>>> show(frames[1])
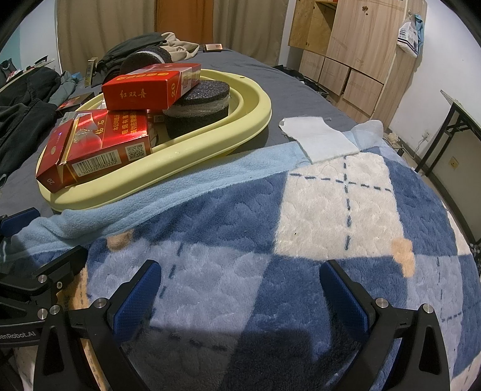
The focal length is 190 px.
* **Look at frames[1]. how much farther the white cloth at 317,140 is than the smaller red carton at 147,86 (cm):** 8.1
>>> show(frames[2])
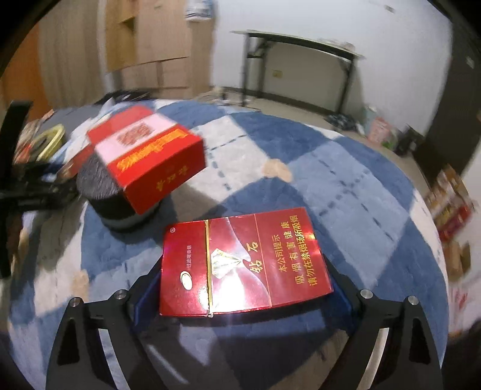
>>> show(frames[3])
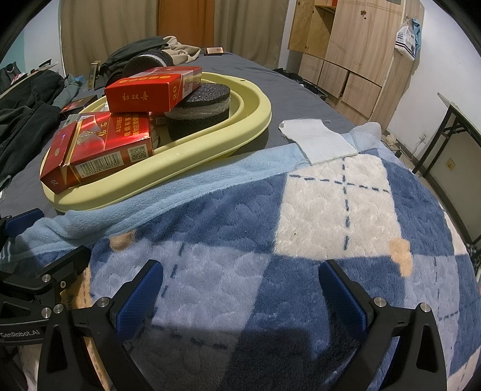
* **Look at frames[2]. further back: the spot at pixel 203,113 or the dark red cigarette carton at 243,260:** spot at pixel 203,113
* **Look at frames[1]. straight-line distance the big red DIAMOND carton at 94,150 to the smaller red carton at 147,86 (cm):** 5.8
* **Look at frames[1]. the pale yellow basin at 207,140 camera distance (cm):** 14.3
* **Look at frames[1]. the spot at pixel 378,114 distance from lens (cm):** 126.6
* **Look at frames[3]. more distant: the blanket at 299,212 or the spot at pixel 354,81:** spot at pixel 354,81
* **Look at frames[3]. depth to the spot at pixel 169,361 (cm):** 6.9
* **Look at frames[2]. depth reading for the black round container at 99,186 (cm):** 9.6
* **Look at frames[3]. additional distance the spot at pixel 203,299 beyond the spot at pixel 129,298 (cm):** 3.4
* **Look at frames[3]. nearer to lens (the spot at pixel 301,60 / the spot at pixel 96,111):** spot at pixel 96,111
